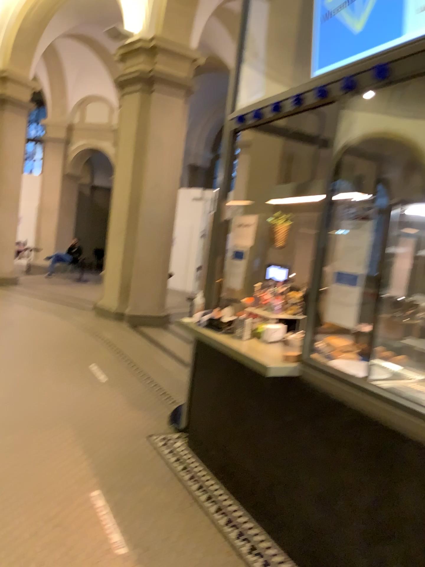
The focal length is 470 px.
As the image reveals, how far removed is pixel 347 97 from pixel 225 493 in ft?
8.02

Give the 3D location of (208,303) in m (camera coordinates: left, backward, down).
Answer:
(0.03, -3.68, 0.20)

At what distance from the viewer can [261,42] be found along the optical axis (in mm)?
4590

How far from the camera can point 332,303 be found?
94.3 inches

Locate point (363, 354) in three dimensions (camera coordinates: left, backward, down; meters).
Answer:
(-0.98, -3.07, 0.50)

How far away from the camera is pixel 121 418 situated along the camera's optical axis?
4.00 m

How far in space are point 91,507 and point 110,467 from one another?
47 centimetres

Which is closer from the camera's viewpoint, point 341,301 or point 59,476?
point 341,301

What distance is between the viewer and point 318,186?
12.4ft

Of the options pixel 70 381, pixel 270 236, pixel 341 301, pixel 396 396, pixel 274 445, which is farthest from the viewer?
pixel 70 381

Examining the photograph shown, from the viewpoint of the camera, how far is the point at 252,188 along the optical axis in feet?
14.8

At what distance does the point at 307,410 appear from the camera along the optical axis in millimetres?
2389

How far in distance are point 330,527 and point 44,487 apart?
168 cm

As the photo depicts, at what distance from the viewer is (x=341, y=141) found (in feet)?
8.04

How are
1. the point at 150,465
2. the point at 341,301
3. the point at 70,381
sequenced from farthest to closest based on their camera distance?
the point at 70,381 → the point at 150,465 → the point at 341,301

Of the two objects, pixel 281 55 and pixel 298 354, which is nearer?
pixel 298 354

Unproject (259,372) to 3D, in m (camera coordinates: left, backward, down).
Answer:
(-0.25, -2.51, 0.50)

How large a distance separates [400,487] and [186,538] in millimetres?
1253

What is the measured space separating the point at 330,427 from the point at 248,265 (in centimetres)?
236

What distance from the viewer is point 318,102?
250cm

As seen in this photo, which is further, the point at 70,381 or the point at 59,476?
the point at 70,381

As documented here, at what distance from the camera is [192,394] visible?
3598 mm

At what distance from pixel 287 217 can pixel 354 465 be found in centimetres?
260
